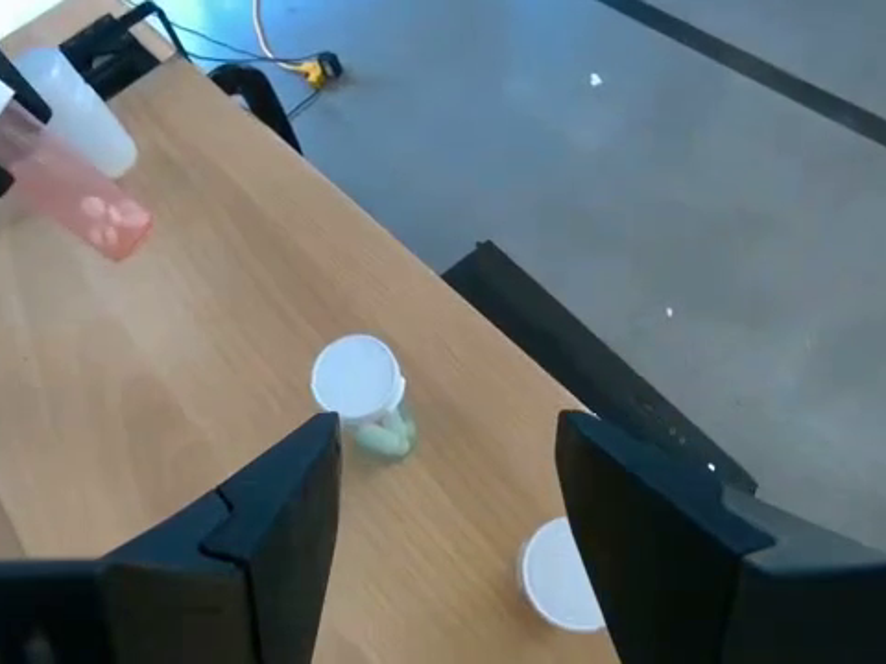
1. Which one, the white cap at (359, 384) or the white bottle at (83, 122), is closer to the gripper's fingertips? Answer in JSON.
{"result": "white cap"}
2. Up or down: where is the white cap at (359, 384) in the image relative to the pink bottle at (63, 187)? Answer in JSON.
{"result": "down"}
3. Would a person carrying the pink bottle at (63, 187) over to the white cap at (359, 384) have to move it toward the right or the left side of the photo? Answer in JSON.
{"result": "right"}
